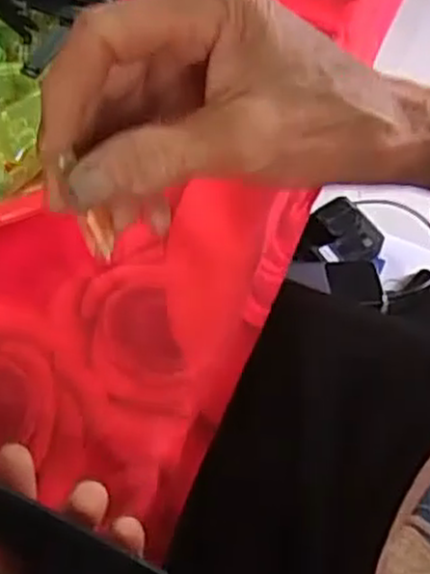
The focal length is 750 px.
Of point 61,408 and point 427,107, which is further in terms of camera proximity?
point 61,408

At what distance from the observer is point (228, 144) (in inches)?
9.00

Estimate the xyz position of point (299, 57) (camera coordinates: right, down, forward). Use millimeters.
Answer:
(26, -72, 233)

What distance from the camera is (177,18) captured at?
8.75 inches

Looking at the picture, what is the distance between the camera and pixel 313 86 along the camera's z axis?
0.768ft

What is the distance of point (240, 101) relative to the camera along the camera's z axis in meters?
0.23

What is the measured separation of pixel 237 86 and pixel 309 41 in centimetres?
2.7

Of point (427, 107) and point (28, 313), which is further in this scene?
point (28, 313)

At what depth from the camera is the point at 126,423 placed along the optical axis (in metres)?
0.32

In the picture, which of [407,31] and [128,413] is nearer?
[128,413]

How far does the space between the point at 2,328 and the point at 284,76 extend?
0.18 metres

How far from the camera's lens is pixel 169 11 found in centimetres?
22.1

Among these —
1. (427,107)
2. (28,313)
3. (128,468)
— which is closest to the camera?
(427,107)

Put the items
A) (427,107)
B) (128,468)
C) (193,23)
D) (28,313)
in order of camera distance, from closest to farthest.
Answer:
1. (193,23)
2. (427,107)
3. (128,468)
4. (28,313)

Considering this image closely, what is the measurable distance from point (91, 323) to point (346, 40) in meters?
0.26

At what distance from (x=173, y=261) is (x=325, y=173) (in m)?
0.13

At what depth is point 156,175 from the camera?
9.15 inches

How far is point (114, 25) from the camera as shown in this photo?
0.728ft

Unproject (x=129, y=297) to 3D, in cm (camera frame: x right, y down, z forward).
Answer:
(-4.0, 0.5, 34.9)

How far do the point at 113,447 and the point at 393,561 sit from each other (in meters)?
0.12

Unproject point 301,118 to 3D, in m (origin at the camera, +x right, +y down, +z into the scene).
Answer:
(0.027, -0.052, 0.232)

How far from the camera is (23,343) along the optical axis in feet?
1.11

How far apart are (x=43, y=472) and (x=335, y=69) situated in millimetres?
198
